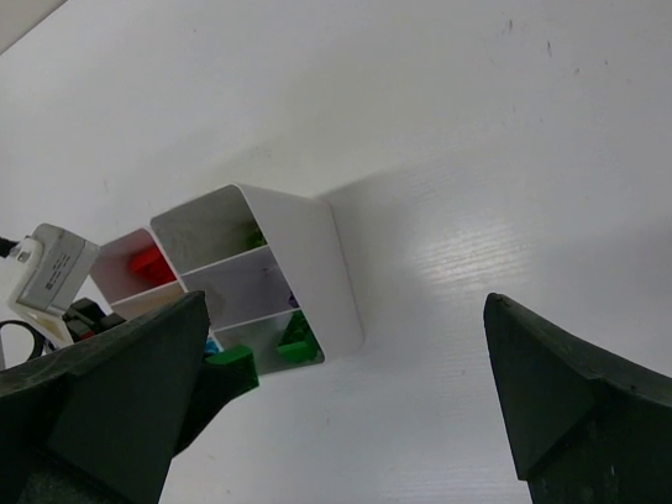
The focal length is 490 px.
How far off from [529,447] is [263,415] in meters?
0.43

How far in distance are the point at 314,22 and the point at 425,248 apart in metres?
0.25

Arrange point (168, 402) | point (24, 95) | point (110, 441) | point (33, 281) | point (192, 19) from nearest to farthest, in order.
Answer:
point (110, 441)
point (168, 402)
point (33, 281)
point (192, 19)
point (24, 95)

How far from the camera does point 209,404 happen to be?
0.34 m

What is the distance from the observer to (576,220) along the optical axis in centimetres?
35.3

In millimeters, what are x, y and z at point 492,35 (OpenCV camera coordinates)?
(127, -176, 382)

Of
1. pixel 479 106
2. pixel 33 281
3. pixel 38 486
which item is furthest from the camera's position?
pixel 479 106

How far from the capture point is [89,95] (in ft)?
2.11

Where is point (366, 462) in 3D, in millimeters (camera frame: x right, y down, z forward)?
(28, 194, 449)

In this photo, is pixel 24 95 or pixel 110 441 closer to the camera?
pixel 110 441

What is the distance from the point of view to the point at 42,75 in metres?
0.69

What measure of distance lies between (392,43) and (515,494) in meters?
0.39

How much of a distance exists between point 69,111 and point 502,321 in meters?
0.70

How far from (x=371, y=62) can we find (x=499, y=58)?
11.6cm

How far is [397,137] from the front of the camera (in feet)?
1.40

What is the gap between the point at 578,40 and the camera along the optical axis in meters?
0.35

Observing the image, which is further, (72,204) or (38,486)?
(72,204)

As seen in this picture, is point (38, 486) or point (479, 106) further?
point (479, 106)

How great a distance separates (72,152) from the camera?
665mm

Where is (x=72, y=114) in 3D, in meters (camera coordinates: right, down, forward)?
(-0.354, -0.186, 0.663)

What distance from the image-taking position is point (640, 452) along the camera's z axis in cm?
6.4

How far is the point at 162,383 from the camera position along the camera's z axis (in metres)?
0.12

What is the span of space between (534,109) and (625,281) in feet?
0.48
